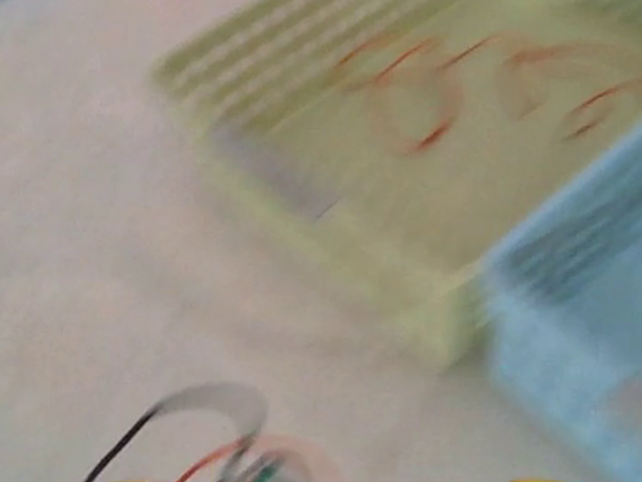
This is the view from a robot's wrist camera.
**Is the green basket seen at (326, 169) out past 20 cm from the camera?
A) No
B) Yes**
B)

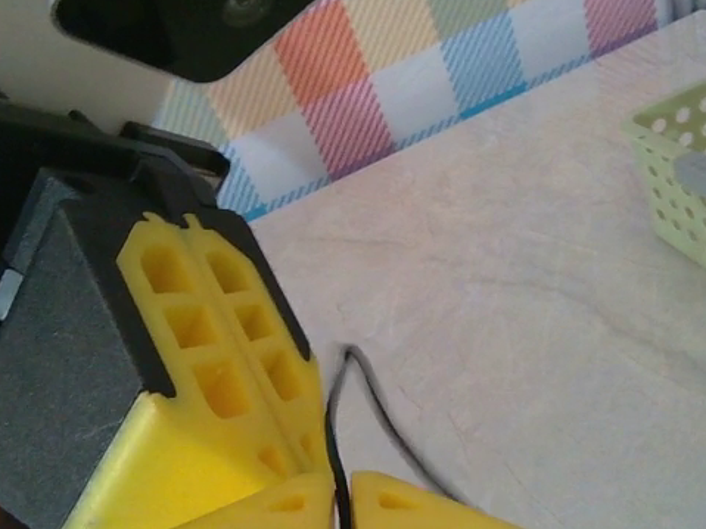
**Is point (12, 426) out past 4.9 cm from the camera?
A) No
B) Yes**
B)

